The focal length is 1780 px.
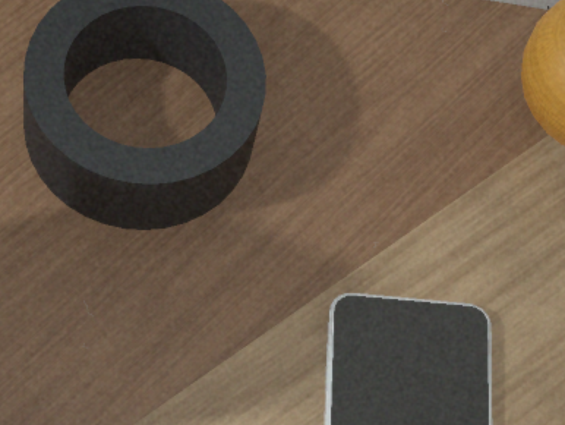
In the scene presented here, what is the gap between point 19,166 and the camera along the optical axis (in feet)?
2.794

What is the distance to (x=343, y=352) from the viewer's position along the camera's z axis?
0.819 meters

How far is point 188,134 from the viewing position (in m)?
0.871

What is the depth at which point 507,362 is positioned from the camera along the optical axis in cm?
83.7
